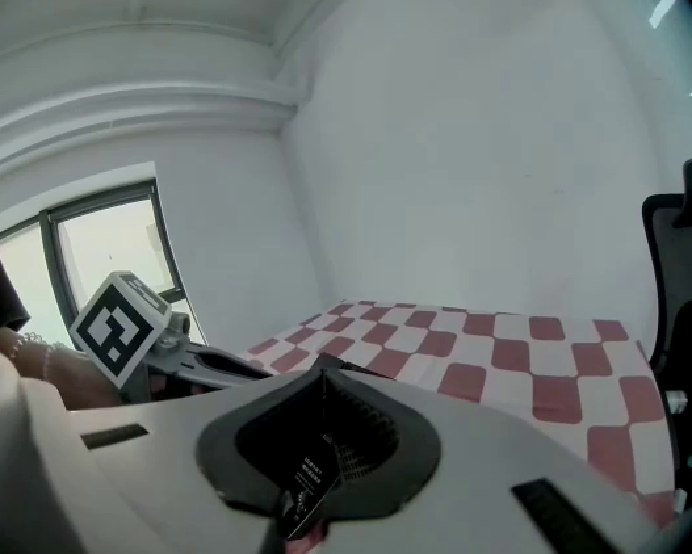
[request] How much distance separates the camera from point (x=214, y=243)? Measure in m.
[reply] Around 1.180 m.
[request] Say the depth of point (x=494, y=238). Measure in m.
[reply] Approximately 0.796 m.
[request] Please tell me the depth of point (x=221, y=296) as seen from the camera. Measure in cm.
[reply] Roughly 122.0 cm from the viewpoint.
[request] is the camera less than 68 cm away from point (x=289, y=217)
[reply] no
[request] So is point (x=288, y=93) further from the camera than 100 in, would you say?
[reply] no
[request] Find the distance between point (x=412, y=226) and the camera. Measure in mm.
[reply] Close to 1052 mm.
